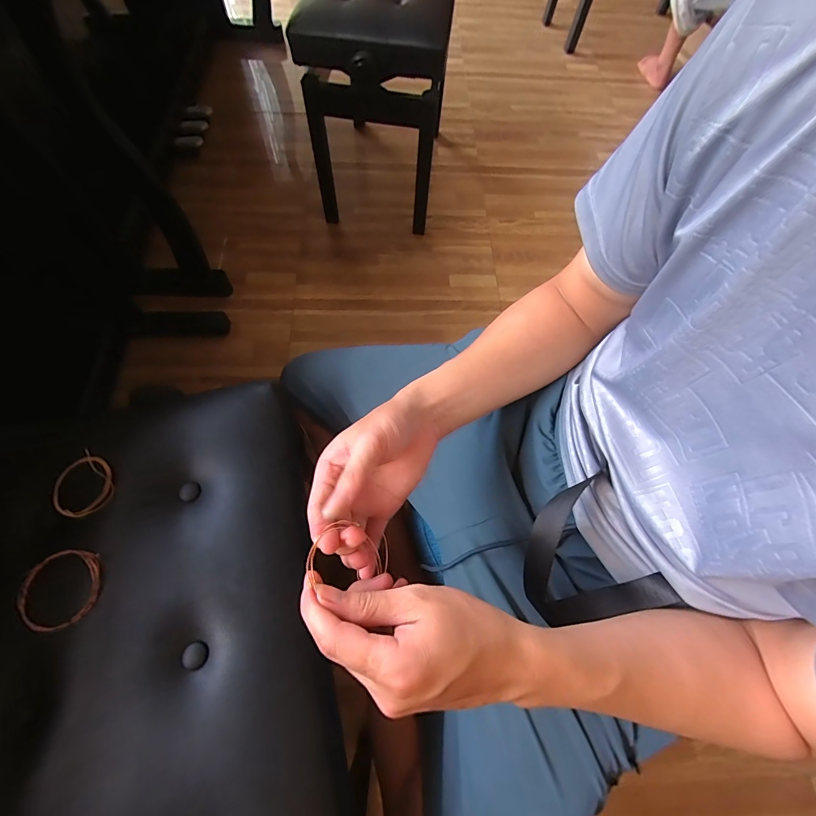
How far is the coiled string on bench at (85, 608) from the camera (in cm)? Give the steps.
Edges: (18, 591), (100, 591)
True size ≈ 7.2 cm
Apparent size = 100 - 18 = 82 px
Focal length ≈ 380 px
Distance = focal length * true size / apparent size = 380 * 7.2 / 82 = 33.4 cm
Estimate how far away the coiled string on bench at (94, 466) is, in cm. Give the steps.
Edges: (55, 511), (111, 466)
True size ≈ 7.0 cm
Apparent size = sqrt((111 - 55)^2 + (511 - 466)^2) = 72 px
Distance = focal length * true size / apparent size = 380 * 7.0 / 72 = 36.9 cm
